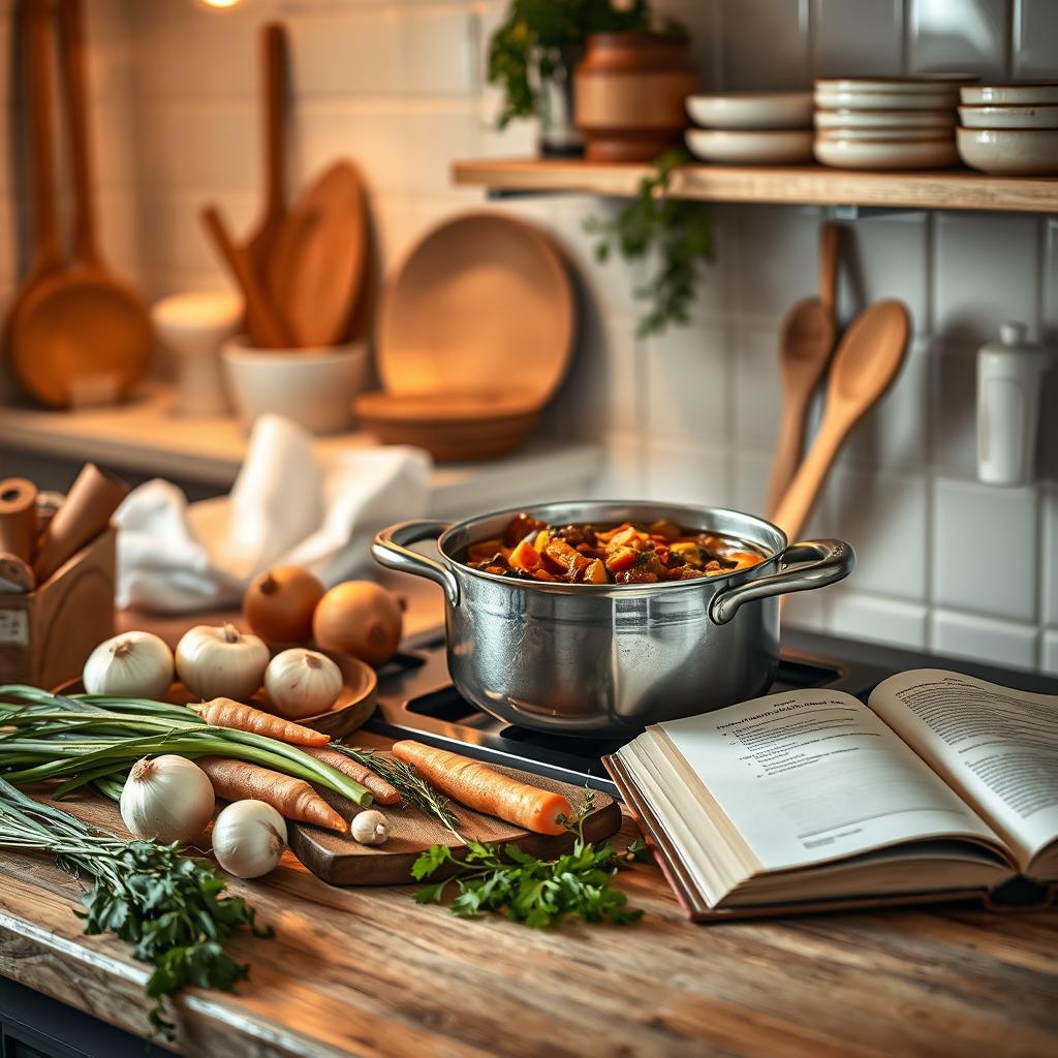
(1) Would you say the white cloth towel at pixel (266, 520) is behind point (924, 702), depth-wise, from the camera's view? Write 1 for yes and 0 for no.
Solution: 1
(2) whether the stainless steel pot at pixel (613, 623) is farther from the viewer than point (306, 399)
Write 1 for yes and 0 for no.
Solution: 0
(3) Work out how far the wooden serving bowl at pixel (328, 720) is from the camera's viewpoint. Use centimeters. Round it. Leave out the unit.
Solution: 172
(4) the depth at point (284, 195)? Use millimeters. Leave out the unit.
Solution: 2844
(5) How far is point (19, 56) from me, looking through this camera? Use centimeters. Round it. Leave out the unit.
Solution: 285
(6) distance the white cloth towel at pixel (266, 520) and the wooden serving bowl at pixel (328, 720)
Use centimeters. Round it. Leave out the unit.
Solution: 49
